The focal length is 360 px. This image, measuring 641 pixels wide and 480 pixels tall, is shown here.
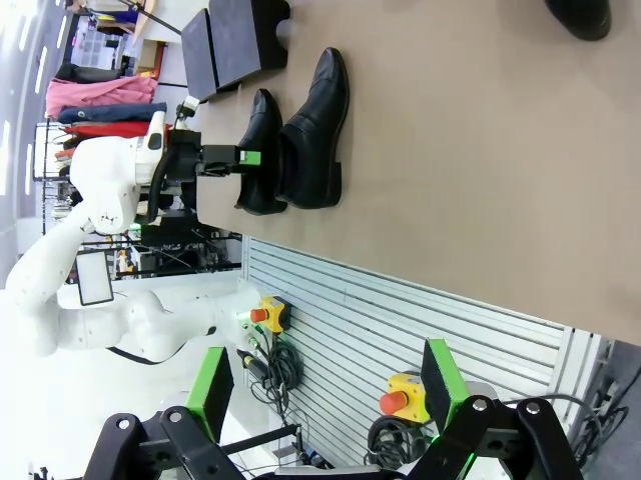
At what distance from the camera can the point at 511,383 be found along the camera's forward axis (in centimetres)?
49.5

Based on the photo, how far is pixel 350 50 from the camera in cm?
54.3

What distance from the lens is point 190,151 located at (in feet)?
1.915

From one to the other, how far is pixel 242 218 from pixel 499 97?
2.188ft

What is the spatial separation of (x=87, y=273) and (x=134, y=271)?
234.8cm

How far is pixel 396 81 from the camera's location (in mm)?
476

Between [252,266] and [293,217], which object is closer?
[293,217]

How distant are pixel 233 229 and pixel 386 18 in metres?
0.638

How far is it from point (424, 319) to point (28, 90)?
6.230m

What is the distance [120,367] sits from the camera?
3.872ft

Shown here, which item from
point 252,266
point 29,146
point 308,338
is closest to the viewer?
point 308,338

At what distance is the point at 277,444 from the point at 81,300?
0.816 m

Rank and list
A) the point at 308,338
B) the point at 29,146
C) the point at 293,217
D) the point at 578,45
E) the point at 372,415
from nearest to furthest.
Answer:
the point at 578,45
the point at 293,217
the point at 372,415
the point at 308,338
the point at 29,146

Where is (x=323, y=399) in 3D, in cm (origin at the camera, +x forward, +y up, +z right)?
(90.5, -40.5, 0.5)

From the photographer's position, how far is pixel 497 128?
1.204 feet

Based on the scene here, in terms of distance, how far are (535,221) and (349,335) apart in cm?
54.3

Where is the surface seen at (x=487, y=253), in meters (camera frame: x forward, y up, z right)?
(0.394, -0.008, 0.194)

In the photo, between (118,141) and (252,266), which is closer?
(118,141)

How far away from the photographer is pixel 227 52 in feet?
2.412

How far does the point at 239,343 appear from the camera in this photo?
3.564 feet

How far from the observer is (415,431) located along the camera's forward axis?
638 millimetres

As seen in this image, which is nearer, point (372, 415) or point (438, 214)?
point (438, 214)

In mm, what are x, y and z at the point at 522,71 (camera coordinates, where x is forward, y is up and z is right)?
(330, 197, 226)
